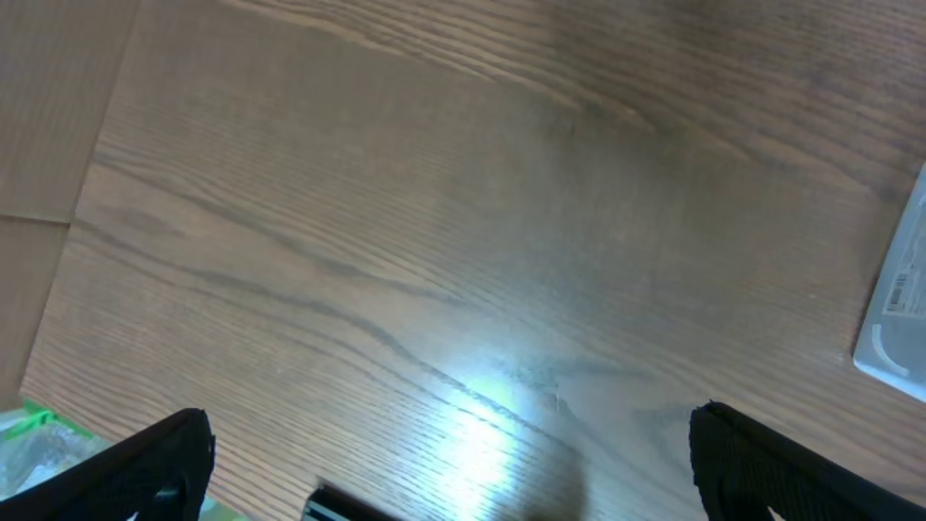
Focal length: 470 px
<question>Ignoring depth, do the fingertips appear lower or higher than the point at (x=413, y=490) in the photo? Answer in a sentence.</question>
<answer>In the photo, the fingertips appear higher than the point at (x=413, y=490).</answer>
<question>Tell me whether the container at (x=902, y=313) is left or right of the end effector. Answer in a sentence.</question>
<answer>To reach the container at (x=902, y=313), the hand has to go right.</answer>
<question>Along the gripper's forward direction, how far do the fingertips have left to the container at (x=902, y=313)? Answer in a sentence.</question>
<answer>Ignoring sideways offset, the container at (x=902, y=313) is ahead of the fingertips along the gripper's pointing direction by 21.5 centimeters.</answer>
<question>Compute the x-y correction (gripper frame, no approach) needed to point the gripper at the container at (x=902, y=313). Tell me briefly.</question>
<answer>Move the gripper 31.5 centimeters right and 10.9 centimeters down.</answer>
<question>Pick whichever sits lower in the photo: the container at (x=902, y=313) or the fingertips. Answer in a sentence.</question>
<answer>The fingertips are lower in the photo.</answer>
